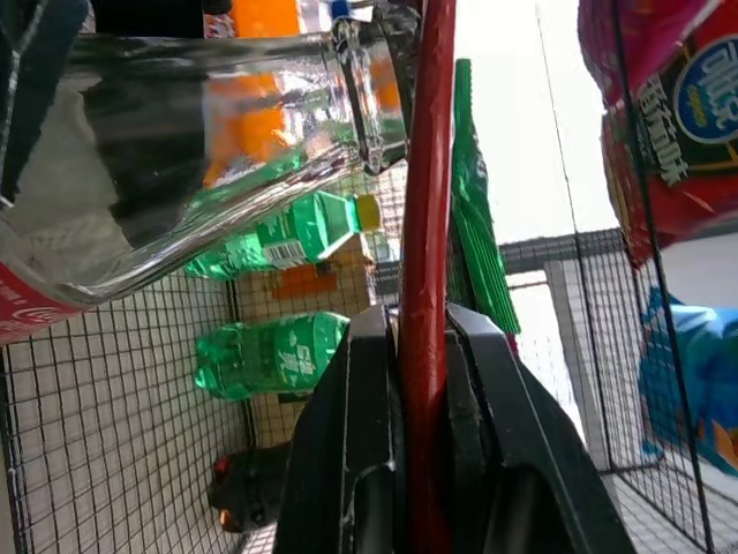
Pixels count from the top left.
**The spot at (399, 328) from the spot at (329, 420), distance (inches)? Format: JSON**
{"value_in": 0.7}

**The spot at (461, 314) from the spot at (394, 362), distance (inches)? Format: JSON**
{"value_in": 0.7}

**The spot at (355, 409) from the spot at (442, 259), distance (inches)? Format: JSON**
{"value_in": 0.9}

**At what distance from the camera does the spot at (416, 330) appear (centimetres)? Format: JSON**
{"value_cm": 6.5}

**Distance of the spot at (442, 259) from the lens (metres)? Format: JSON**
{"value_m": 0.065}

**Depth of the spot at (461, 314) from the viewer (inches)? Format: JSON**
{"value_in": 3.4}

